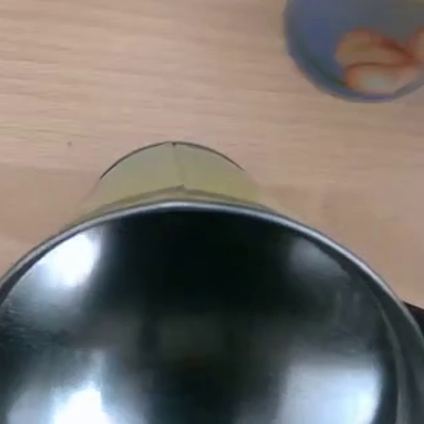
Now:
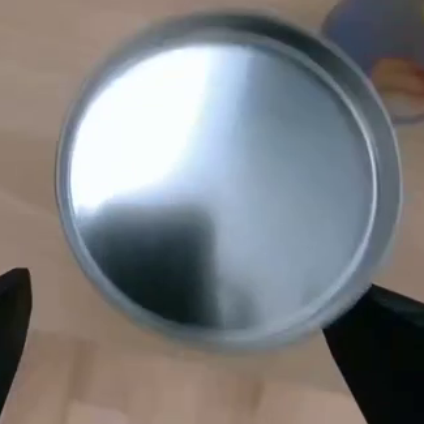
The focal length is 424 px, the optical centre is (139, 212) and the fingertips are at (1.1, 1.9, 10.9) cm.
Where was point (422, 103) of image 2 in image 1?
[398, 75]
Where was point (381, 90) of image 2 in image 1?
[350, 69]
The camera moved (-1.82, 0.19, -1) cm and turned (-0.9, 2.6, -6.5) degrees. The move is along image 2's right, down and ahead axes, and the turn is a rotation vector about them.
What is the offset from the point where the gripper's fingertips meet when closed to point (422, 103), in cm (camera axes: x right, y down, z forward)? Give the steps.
In image 1: (398, 75)
Lens distortion: small
Corrected for the turn = (398, 75) rotated by (0.9, -2.6, 6.5) degrees = (387, 100)
Parallax in x = 387 - 422 = -35 px
Pixels from centre = 387 - 139 = 248 px
Depth = (focal length * move right - pixels from centre * move ahead) / parallax = (424 * (-1.82) - 248 * (-1)) / (-35) = (-771.68 - (-248)) / (-35) = -523.68 / (-35) = 15.0 cm
Right of the camera = (x - centre x) * depth / focal length = (422 - 139) * 15.0 / 424 = 10.0 cm
Down from the camera = (y - centre y) * depth / focal length = (103 - 212) * 15.0 / 424 = -3.9 cm
From the fingertips = (right, down, depth) - fingertips = (10.0, -3.9, 15.0) - (1.1, 1.9, 10.9) = (8.9, -5.8, 4.1) cm
Is that point where the fingertips would close? no
